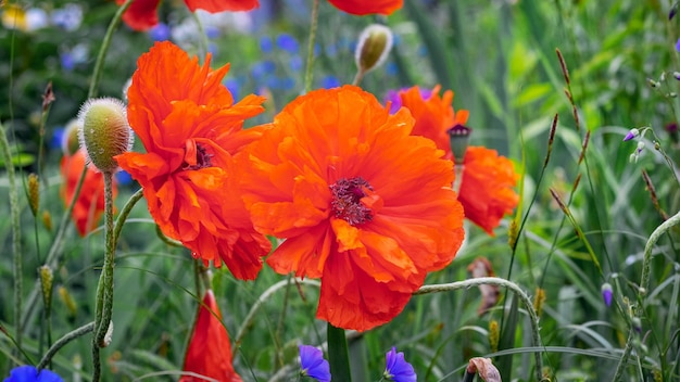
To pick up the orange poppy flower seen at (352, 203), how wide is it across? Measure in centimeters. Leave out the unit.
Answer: 9.8
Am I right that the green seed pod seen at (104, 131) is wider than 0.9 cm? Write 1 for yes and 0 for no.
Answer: 1
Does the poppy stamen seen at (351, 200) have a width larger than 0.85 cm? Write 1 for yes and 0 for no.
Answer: 1
